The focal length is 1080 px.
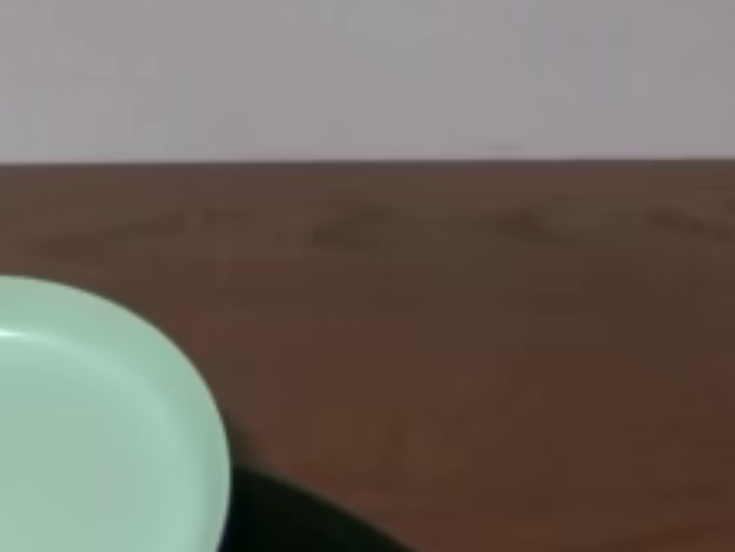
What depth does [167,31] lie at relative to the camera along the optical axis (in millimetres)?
568

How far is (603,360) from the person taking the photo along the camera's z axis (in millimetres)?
456

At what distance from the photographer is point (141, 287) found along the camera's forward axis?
19.29 inches

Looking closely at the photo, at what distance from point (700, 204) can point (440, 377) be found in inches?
8.60

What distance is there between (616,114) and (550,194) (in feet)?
0.200

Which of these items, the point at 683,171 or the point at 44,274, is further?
the point at 683,171

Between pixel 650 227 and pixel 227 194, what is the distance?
214mm

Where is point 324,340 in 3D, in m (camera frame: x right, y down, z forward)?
(-0.020, 0.028, 0.458)

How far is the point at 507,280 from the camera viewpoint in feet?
1.667

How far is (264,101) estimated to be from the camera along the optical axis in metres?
0.591

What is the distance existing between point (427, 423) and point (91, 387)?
127 mm

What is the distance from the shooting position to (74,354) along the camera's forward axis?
369mm

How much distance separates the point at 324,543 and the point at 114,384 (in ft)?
0.301

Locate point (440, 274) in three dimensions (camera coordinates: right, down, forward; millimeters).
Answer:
(31, 0, 512)

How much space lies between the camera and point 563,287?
507mm

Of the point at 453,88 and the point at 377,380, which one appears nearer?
the point at 377,380

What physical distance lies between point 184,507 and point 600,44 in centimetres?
37.7

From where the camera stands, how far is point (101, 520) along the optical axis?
0.320 m

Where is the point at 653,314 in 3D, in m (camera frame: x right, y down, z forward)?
(0.120, 0.017, 0.490)

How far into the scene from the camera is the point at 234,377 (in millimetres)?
430
